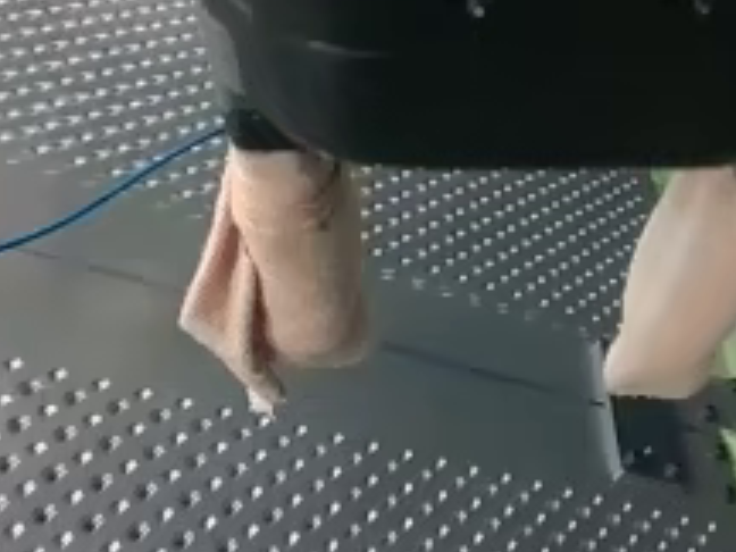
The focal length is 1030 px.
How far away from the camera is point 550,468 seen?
0.583 metres

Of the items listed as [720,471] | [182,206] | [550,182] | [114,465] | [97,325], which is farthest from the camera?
[550,182]

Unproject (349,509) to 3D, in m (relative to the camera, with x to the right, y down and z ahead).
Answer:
(-0.009, 0.115, 0.515)

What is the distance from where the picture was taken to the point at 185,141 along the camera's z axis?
24.83 inches

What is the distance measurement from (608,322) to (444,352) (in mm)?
140

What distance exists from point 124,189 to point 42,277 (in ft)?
0.236

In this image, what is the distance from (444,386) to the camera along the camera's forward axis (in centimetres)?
59.0

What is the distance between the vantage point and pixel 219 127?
64.9 cm

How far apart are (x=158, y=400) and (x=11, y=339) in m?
0.073

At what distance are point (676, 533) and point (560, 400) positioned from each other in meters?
0.101

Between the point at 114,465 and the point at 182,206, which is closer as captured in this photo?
the point at 114,465

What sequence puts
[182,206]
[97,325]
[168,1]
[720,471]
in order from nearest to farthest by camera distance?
[97,325] < [182,206] < [720,471] < [168,1]

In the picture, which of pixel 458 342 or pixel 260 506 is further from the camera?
pixel 458 342

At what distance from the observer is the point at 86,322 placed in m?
0.523

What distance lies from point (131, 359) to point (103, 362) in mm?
13

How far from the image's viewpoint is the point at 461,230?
683mm

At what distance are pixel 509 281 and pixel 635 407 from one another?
113 millimetres

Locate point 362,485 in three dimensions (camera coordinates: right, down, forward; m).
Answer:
(-0.002, 0.106, 0.527)

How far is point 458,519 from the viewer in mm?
539

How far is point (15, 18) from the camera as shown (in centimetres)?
63.8

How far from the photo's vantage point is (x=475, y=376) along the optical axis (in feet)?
1.984

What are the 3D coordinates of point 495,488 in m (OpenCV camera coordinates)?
(0.069, 0.115, 0.559)

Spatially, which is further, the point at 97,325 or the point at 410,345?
the point at 410,345
